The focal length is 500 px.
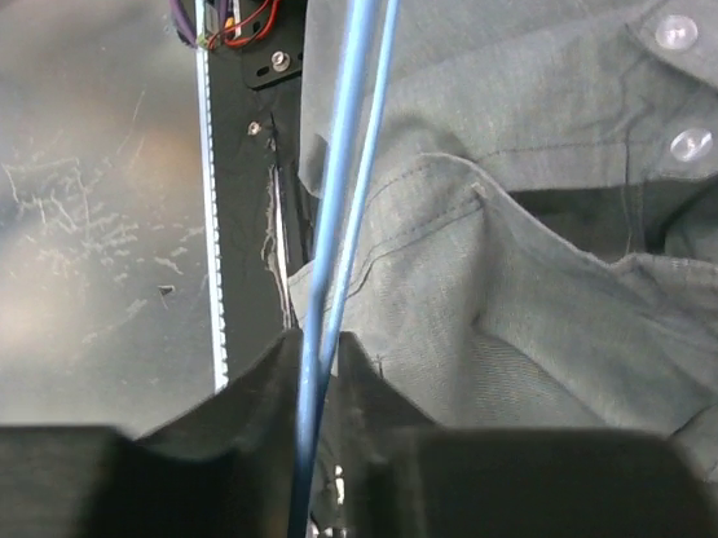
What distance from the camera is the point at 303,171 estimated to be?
11.68 inches

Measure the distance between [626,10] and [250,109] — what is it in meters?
0.27

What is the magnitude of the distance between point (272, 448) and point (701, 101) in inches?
6.60

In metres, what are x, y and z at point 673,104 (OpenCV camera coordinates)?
(0.103, -0.054, 0.168)

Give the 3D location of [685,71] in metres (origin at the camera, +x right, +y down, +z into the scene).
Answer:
(0.100, -0.061, 0.158)

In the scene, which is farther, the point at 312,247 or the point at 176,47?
the point at 176,47

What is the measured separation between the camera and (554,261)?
0.16 metres

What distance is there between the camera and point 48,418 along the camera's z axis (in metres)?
0.42

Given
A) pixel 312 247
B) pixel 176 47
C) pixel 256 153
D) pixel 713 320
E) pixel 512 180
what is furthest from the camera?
pixel 176 47

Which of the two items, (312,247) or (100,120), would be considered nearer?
(312,247)

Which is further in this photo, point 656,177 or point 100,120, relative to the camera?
point 100,120

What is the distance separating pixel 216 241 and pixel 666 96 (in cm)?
29.4

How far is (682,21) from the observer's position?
161 millimetres

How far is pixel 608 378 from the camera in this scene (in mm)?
166

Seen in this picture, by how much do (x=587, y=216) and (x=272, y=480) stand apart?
14.5cm

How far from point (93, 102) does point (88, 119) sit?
0.64 inches

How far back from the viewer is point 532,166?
0.554 ft

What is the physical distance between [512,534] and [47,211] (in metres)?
0.53

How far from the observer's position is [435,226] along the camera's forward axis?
0.592ft

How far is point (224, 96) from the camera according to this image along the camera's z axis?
1.278 feet

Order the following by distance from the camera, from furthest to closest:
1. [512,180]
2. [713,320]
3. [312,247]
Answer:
[312,247] → [512,180] → [713,320]

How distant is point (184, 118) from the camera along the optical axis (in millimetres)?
405

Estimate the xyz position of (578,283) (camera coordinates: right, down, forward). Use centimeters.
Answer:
(7.0, 0.5, 16.2)
